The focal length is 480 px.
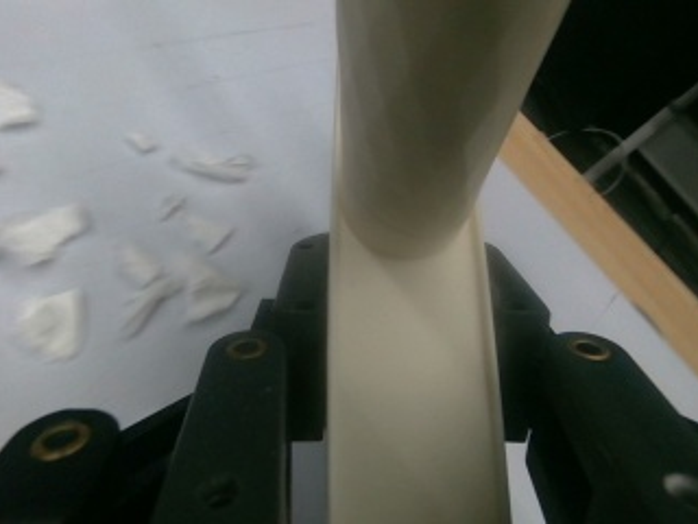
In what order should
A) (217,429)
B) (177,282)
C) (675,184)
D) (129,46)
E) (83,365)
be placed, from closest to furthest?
(217,429)
(83,365)
(177,282)
(129,46)
(675,184)

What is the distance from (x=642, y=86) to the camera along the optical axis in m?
1.324

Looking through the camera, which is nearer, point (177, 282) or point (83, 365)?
point (83, 365)

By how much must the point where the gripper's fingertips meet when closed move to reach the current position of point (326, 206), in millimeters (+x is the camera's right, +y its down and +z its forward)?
(-20, -33, 112)

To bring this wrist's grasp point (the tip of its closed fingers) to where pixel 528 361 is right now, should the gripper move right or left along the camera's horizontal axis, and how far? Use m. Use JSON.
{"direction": "right", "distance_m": 0.021}

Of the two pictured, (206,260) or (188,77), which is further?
(188,77)

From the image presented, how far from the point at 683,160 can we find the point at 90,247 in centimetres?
153.4

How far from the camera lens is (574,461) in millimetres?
63

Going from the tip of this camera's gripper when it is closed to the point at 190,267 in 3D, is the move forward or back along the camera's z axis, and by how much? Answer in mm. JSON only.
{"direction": "forward", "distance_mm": 70}

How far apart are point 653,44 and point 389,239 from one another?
156.8 centimetres

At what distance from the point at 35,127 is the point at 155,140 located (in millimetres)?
44

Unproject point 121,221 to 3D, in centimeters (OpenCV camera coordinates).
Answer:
(-8.7, -1.5, 18.1)

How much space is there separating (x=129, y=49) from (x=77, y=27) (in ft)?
0.079

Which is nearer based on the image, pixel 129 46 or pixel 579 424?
pixel 579 424

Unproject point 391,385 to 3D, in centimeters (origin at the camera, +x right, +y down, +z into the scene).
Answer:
(0.7, 2.0, 7.5)

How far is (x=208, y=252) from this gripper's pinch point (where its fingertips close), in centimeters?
10.1

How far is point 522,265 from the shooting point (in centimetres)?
25.6

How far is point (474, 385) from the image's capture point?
0.247ft

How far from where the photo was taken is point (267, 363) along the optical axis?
6.9 centimetres

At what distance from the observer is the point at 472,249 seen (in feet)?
0.294

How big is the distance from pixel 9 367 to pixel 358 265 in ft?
0.402

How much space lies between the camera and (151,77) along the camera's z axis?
0.223 meters

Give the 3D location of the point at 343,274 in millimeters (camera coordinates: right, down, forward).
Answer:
(-1, 2, 86)

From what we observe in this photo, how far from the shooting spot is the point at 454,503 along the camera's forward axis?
68 millimetres

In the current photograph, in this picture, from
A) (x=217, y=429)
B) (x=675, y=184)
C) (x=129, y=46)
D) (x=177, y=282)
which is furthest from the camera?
(x=675, y=184)

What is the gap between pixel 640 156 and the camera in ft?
4.456

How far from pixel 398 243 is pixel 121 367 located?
4.47 inches
